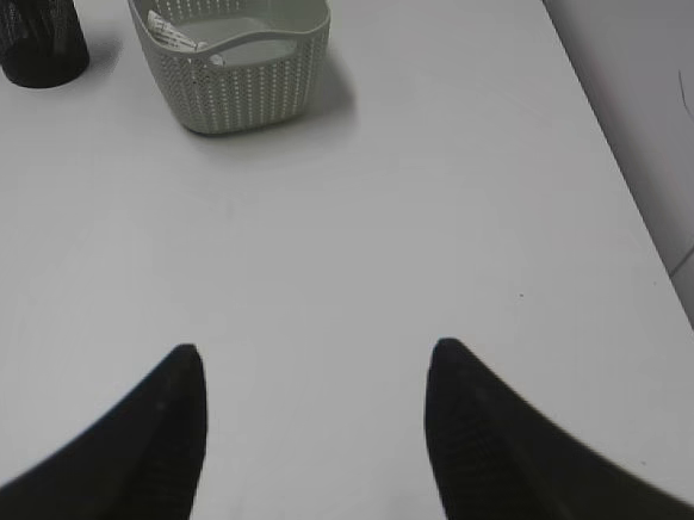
how far left or right do the fingers have to go to be in line with the basket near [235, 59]
[1] 5.9 centimeters to the right
[2] 5.9 centimeters to the left
2
Quick one: in the hand's frame, is the basket up or down from the tool line, and how far?
[1] 2.9 centimeters down
[2] 2.9 centimeters up
2
Let me know the depth of the basket.
[1] 24.1 centimeters
[2] 46.0 centimeters
[3] 12.6 centimeters
[4] 6.6 centimeters
2
